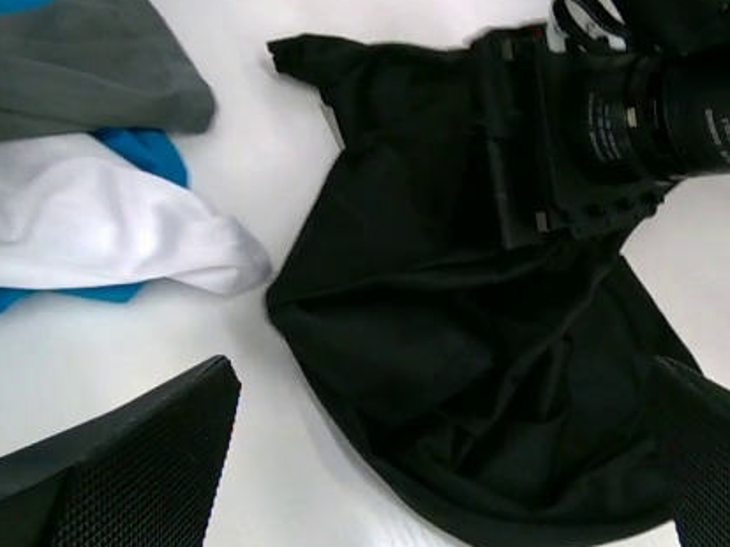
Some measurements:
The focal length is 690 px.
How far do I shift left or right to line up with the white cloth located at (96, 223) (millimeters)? 168mm to the left
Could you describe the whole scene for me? A crumpled black cloth is spread across a white surface, with grey, white and blue fabrics bunched at the left. Black mechanical equipment with a cylindrical part carrying small printed text reaches in at the upper right. Two dark textured gripper fingers poke in from the lower corners.
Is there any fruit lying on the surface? No, none is visible.
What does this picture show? It shows a gripper's view of a rumpled black cloth on a white surface, with other fabrics at the left and black mechanical equipment at the upper right.
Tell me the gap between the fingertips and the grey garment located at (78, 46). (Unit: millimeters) roughly 353mm
